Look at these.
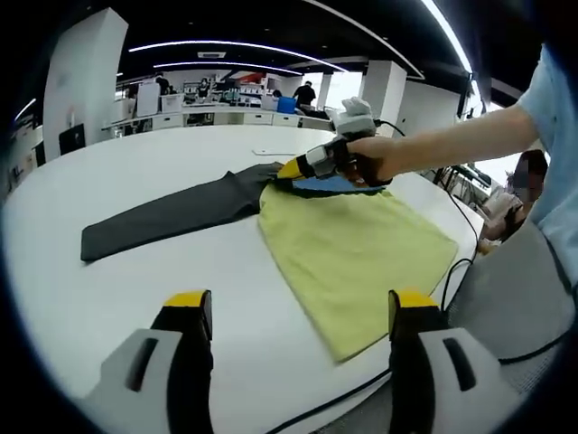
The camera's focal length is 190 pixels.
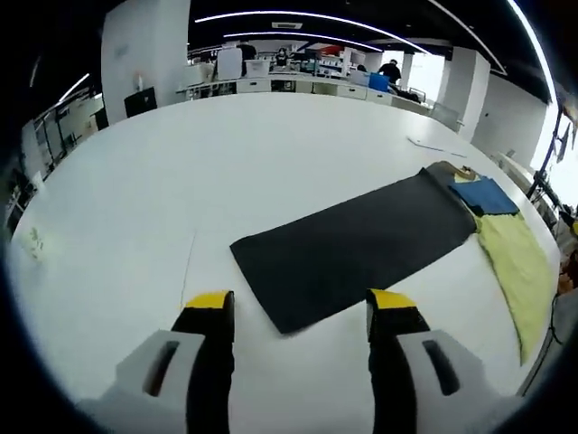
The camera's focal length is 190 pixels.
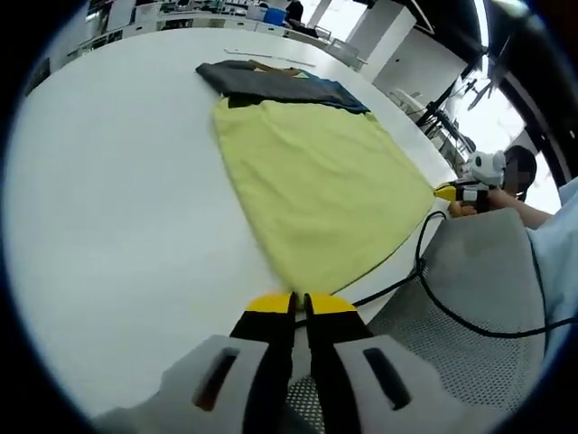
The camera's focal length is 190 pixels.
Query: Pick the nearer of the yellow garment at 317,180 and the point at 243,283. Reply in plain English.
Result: Looking at the yellow garment at 317,180 and the point at 243,283, what sits nearer the lens is the point at 243,283.
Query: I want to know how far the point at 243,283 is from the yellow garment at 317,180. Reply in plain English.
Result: The distance of the point at 243,283 from the yellow garment at 317,180 is about 12.0cm.
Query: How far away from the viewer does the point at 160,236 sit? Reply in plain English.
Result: In camera coordinates, the point at 160,236 has a depth of 10.4cm.
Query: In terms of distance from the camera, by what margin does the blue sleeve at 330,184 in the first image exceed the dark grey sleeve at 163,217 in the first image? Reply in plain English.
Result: Measured from the camera, the blue sleeve at 330,184 in the first image sits behind the dark grey sleeve at 163,217 in the first image by 15.7cm.
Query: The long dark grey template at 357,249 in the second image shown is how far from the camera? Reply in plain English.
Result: The depth of the long dark grey template at 357,249 in the second image shown is 16.7cm.
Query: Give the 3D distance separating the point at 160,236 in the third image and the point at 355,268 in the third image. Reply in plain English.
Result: The real-world distance between the point at 160,236 in the third image and the point at 355,268 in the third image is approximately 15.4cm.
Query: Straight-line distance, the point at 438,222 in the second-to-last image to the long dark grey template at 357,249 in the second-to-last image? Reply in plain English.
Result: distance from the point at 438,222 in the second-to-last image to the long dark grey template at 357,249 in the second-to-last image is roughly 13.2cm
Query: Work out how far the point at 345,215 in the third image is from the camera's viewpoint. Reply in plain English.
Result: The camera is separated from the point at 345,215 in the third image by 18.0cm.
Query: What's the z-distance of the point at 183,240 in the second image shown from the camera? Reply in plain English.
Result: From where the picture was taken, the point at 183,240 in the second image shown is about 16.0cm away.
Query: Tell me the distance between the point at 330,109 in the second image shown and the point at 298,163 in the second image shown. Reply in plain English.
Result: As the crow flies, the point at 330,109 in the second image shown to the point at 298,163 in the second image shown is 41.3cm.
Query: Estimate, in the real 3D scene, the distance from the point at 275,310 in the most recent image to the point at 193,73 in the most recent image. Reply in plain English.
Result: A string stretched from the point at 275,310 in the most recent image to the point at 193,73 in the most recent image would measure 35.3cm.
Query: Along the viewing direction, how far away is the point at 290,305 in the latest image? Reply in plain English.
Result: The range from the camera to the point at 290,305 in the latest image is 9.0cm.
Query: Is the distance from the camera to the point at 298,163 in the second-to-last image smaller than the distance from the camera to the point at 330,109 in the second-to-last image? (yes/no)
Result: Yes
